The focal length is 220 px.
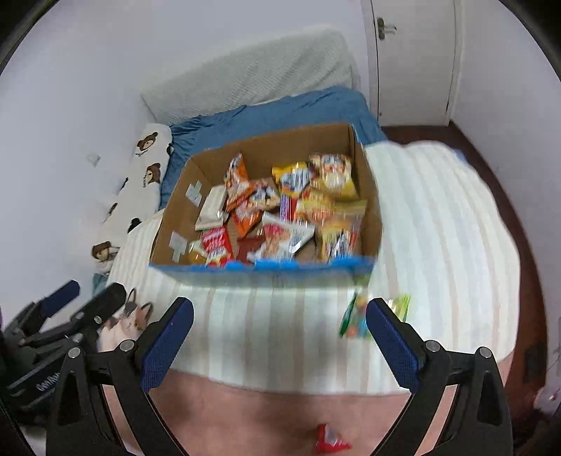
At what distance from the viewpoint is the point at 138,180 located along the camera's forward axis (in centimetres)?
104.3

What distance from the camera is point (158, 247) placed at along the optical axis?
325 millimetres

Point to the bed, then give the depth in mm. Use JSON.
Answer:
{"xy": [438, 245], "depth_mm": 267}

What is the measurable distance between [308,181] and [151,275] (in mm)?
371

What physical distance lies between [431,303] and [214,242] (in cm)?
38.0

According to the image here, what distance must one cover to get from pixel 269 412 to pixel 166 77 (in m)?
1.821

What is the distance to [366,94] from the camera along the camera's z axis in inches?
52.65

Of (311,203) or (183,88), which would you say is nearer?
(311,203)

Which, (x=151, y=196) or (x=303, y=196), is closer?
(x=303, y=196)

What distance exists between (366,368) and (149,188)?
122.5 centimetres

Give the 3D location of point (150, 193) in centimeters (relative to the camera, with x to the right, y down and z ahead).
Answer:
(-68.6, -23.3, 101.0)

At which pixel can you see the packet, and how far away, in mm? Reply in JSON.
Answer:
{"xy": [357, 317], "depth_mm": 277}

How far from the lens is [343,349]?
0.265 meters

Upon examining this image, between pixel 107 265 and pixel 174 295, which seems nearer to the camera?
pixel 174 295

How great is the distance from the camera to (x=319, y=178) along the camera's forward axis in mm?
350

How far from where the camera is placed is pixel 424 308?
23.8 cm

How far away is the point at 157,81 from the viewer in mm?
1093

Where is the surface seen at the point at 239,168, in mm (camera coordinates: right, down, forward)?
(-74, -132, 400)

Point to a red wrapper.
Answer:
(329, 442)

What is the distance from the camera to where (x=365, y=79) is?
121.9cm
